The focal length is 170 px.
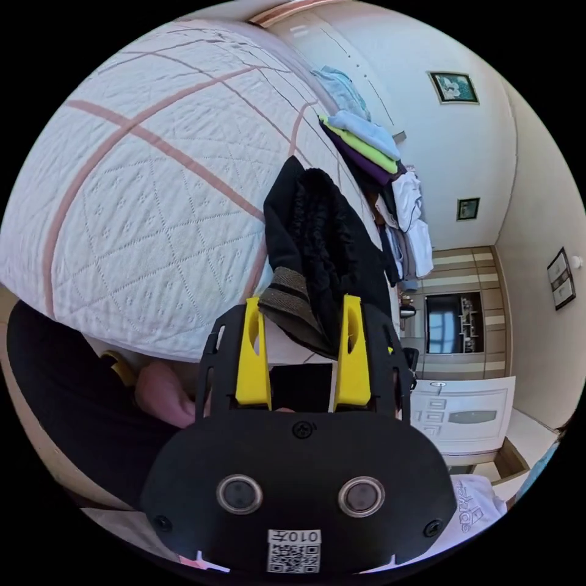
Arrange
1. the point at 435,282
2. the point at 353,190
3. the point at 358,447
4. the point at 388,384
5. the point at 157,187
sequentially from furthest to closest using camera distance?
the point at 435,282
the point at 353,190
the point at 157,187
the point at 388,384
the point at 358,447

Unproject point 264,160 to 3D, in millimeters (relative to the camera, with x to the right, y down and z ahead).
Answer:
(-48, -220, 214)

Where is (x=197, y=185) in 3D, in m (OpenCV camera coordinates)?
(-0.102, -0.120, 0.140)

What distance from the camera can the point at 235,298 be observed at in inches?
7.23

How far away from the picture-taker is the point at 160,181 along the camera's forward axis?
0.356 feet

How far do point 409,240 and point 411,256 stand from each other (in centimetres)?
9.4

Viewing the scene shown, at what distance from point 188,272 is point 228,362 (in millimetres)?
112

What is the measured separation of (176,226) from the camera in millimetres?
130

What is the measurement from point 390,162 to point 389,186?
0.479 ft

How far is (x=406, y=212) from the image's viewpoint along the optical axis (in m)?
0.749

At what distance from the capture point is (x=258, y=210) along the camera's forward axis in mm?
208

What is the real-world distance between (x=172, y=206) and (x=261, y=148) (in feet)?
0.619

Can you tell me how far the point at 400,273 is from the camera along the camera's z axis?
0.938 meters

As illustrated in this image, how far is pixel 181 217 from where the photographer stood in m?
0.132

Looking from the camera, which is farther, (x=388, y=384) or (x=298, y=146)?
(x=298, y=146)

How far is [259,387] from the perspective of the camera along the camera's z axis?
0.218ft

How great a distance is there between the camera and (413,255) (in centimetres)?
83.7

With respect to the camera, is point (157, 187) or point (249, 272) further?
point (249, 272)

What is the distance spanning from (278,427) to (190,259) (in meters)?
0.157

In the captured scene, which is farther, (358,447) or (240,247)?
(240,247)

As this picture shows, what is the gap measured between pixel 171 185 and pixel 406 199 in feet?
3.476

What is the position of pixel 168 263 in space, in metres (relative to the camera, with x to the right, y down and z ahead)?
(-0.113, -0.033, 0.127)

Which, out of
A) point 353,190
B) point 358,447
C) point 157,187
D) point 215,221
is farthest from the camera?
point 353,190
